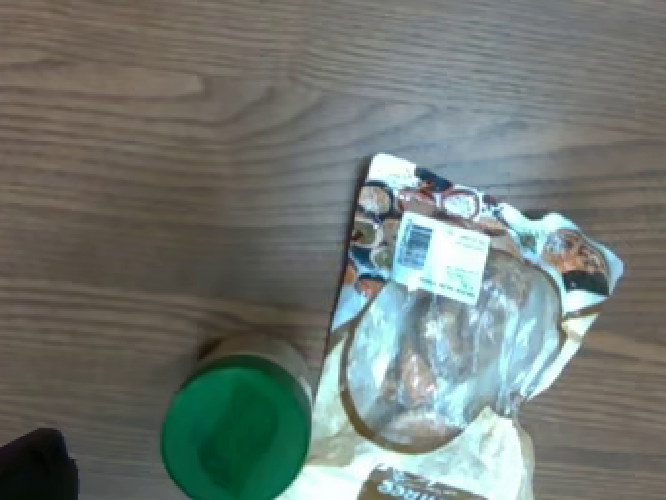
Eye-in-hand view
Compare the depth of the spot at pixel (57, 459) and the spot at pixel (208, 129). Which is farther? spot at pixel (208, 129)
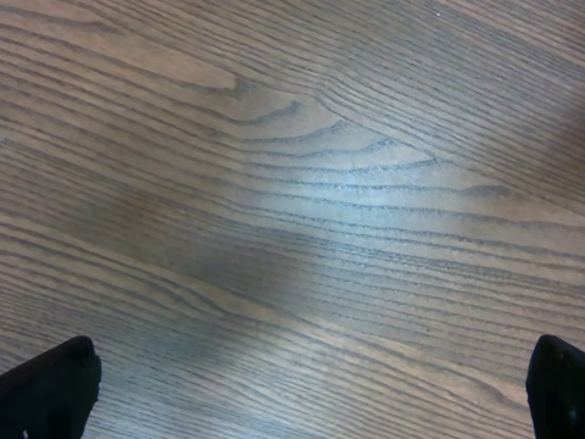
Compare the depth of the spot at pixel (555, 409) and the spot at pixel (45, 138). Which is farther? spot at pixel (45, 138)
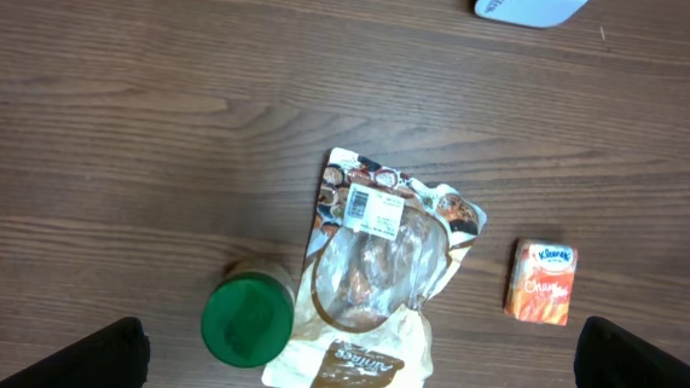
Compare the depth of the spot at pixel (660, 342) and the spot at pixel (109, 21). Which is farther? spot at pixel (660, 342)
